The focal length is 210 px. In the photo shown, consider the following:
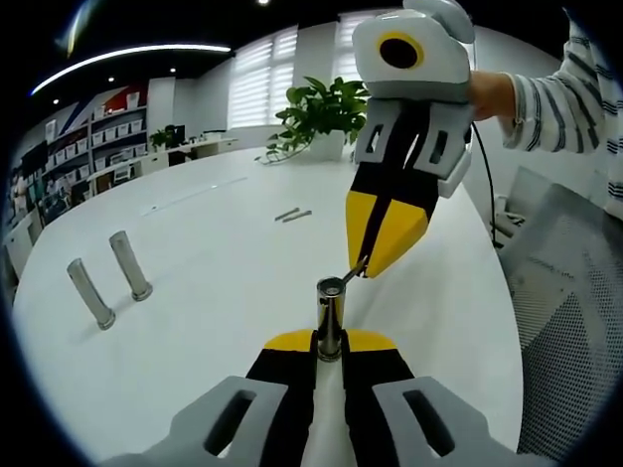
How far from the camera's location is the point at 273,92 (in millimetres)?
2778

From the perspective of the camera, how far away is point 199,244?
0.24m

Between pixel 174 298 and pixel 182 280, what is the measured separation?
0.082 feet

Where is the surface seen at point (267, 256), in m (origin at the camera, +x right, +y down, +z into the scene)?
(-0.047, 0.025, 0.222)

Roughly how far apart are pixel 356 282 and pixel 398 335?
6.7 cm

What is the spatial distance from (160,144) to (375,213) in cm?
340.8

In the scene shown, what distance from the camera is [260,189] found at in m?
0.44

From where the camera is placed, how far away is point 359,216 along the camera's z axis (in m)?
0.12

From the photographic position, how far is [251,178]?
0.52 m

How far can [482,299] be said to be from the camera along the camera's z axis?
0.16 meters

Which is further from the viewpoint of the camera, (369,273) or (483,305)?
(483,305)

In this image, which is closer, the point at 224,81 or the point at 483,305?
the point at 483,305

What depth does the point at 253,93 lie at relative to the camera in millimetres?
2993

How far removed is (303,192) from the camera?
425 mm

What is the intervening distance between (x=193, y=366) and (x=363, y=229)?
5.68 inches

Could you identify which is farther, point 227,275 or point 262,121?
point 262,121

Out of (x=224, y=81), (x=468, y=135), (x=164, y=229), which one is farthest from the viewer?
(x=224, y=81)

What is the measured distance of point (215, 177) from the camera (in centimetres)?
54.5

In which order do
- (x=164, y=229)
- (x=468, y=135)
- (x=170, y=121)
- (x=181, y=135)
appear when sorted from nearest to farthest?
(x=468, y=135) < (x=164, y=229) < (x=181, y=135) < (x=170, y=121)

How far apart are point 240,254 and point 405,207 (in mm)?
179

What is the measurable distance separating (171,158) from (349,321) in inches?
149.03

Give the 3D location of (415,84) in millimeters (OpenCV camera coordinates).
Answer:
(65, -96, 98)

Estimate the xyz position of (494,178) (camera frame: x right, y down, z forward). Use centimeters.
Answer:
(190.8, -60.4, 153.8)
